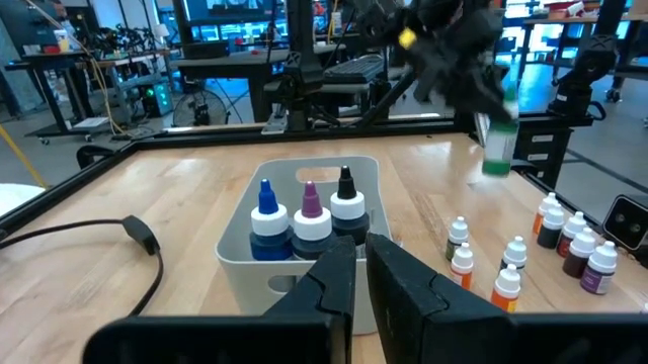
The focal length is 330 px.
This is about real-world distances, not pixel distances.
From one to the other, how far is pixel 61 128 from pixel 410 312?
14.804ft

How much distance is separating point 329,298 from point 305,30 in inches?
25.98

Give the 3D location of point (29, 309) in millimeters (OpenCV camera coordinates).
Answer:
(-280, 118, 306)

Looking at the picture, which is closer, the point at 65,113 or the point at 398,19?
the point at 398,19

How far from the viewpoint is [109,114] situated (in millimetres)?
3546

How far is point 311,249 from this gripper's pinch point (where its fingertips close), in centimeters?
13.8

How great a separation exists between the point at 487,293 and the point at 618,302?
4.20 inches

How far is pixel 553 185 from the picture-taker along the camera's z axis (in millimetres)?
750

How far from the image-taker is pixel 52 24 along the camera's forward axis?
3251 mm

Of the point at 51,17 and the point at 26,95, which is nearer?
the point at 51,17

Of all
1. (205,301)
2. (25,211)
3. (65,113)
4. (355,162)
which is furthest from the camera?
(65,113)

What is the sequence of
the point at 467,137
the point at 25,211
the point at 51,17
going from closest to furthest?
the point at 25,211
the point at 467,137
the point at 51,17

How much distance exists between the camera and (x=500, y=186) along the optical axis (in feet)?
1.582

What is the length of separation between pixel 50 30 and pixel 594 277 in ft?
14.909

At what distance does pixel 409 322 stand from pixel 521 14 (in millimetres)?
4938

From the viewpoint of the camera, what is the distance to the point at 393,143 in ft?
2.235

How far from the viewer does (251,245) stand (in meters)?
0.254

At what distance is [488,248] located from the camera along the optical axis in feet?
1.172

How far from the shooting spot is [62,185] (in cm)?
52.5

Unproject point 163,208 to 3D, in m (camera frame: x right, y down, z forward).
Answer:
(-0.236, 0.034, 0.473)

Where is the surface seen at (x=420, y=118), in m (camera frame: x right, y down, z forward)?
(0.222, -0.157, 0.774)

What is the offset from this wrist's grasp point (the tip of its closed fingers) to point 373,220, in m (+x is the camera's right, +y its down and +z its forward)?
(0.039, 0.019, 0.236)

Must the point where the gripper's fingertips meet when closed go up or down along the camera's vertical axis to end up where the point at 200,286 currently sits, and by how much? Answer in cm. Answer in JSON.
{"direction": "down", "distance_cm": 8.2}

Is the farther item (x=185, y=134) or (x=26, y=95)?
(x=26, y=95)

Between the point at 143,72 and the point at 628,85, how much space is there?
20.200 ft

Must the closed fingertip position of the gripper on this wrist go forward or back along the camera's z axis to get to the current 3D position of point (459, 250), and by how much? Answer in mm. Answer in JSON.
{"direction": "forward", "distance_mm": 185}

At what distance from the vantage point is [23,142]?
137.99 inches
